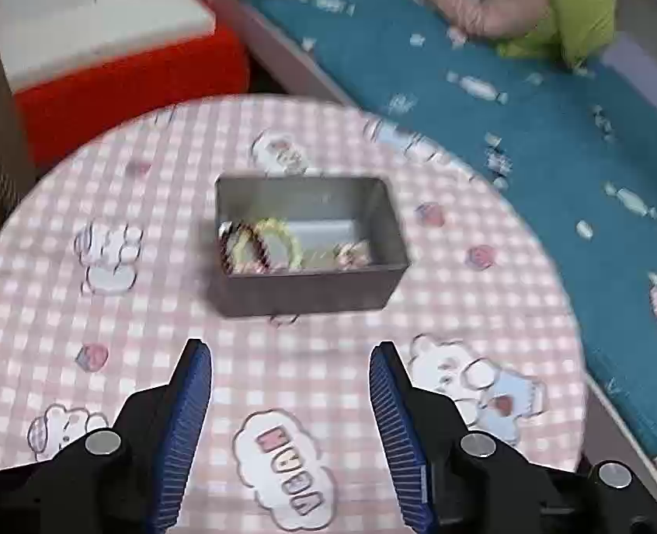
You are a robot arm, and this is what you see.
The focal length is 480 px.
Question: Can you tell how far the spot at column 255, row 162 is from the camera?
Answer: 47.9 centimeters.

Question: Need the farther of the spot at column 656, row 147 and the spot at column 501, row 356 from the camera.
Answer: The spot at column 656, row 147.

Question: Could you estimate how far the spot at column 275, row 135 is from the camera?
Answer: 50.6 centimeters.

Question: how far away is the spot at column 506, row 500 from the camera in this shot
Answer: 6.8 centimeters.

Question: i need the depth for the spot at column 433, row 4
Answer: 135.6 centimeters.

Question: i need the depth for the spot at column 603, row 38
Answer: 122.7 centimeters.

